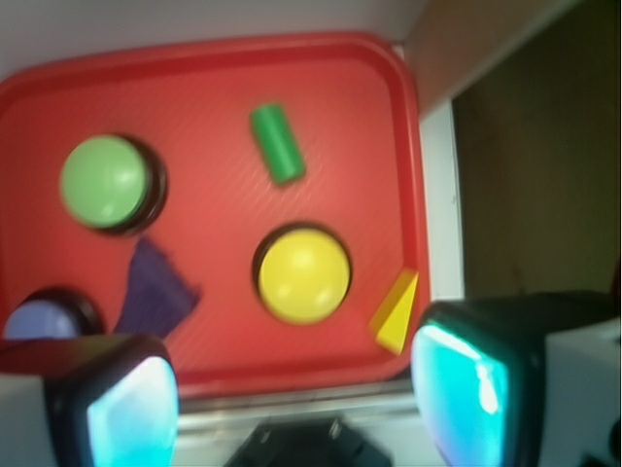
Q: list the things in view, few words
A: three round buttons, some blocks, red tray, gripper fingers
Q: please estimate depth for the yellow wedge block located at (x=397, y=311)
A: Around 26.5 centimetres.
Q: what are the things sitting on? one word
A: Tray
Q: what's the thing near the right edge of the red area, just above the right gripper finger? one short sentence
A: It's a yellow wedge-shaped block.
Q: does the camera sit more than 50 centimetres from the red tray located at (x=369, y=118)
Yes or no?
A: no
